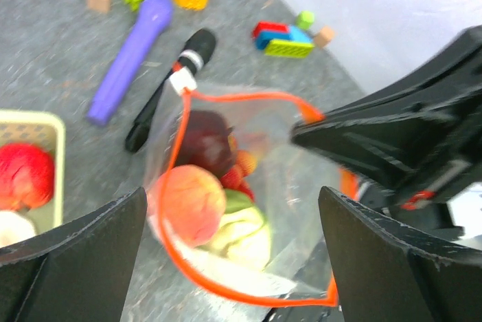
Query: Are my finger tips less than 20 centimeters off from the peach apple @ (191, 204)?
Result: Yep
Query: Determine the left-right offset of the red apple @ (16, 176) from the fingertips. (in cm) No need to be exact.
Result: 20 centimeters left
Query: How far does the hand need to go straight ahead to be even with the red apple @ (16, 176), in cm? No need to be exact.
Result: Roughly 8 centimeters
